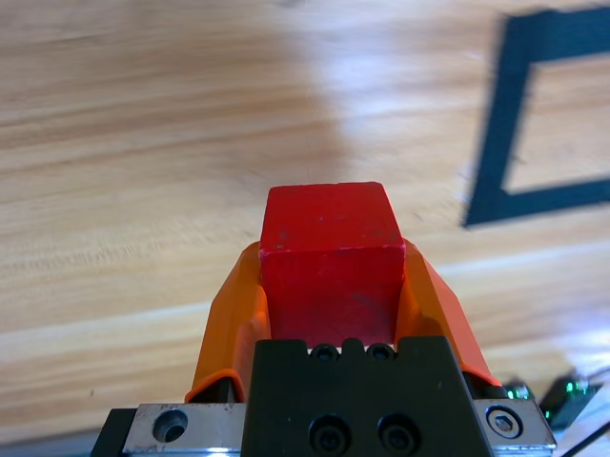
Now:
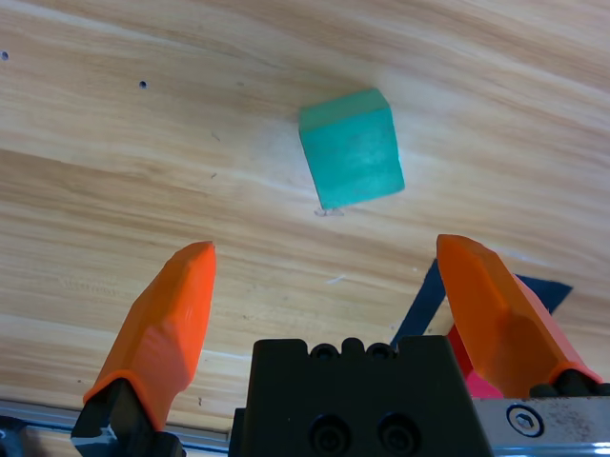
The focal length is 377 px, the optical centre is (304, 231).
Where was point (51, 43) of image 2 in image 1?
out of view
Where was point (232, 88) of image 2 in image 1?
out of view
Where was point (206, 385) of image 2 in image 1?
hidden
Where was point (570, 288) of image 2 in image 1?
out of view
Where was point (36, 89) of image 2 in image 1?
out of view
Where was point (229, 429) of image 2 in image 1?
hidden
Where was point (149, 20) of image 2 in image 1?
out of view
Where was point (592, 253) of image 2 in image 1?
out of view
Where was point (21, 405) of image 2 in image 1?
[46, 441]
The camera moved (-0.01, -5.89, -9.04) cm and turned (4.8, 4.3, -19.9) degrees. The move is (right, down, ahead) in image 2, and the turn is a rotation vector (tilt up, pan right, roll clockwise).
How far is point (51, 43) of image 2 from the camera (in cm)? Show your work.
Same point in image 1: out of view, so can't triangulate
Depth by eye ≈ 18.1 cm
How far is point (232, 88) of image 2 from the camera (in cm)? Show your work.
Same point in image 1: out of view, so can't triangulate
Depth by eye ≈ 19.1 cm
